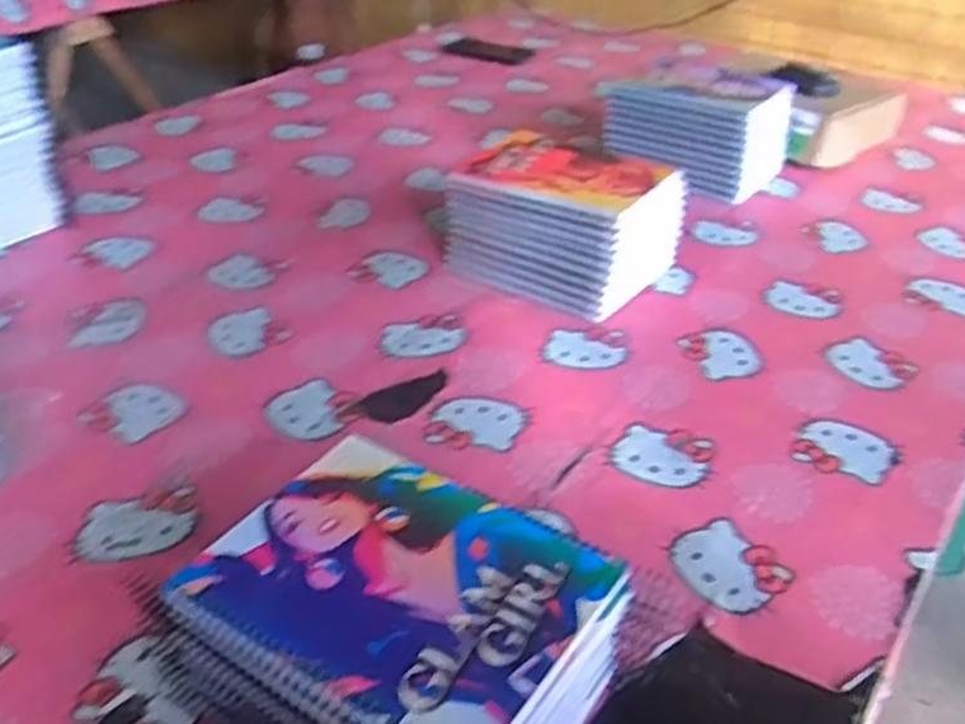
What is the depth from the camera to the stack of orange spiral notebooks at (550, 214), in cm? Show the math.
Edge pixels: (444, 195), (677, 254)
Real size parallel to the image plane: about 25.6 cm
Size in pixels = sqrt((677 - 444)^2 + (254 - 195)^2) = 240 px
Focal length: about 900 px
Depth = focal length * real size / size in pixels = 900 * 25.6 / 240 = 96.0 cm
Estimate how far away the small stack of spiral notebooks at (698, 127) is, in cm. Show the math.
Edge pixels: (602, 133), (789, 133)
Real size parallel to the image plane: about 25.1 cm
Size in pixels = 789 - 602 = 187 px
Depth = focal length * real size / size in pixels = 900 * 25.1 / 187 = 120.8 cm
